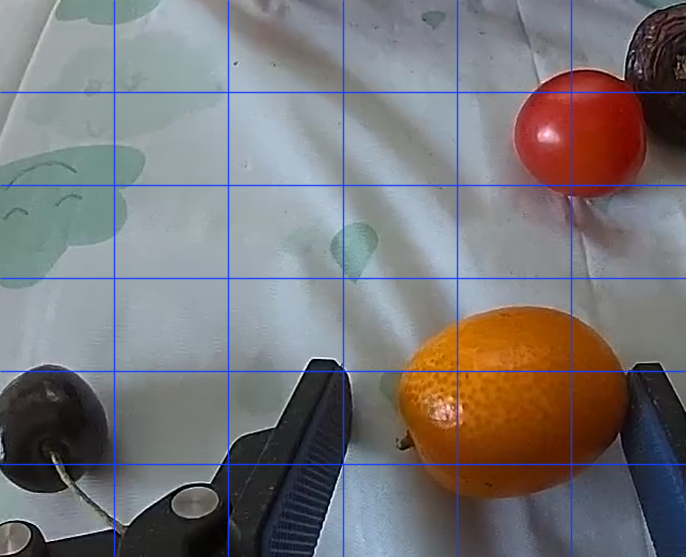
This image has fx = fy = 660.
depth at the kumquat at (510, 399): 10cm.
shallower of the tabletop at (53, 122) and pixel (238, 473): Pixel (238, 473).
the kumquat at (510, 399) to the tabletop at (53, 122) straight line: 16cm.
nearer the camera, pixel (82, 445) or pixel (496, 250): Pixel (82, 445).
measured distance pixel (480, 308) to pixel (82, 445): 9cm.
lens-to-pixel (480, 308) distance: 14cm.
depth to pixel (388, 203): 16cm.
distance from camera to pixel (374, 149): 17cm.
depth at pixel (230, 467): 10cm.
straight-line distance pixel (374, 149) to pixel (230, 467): 10cm.
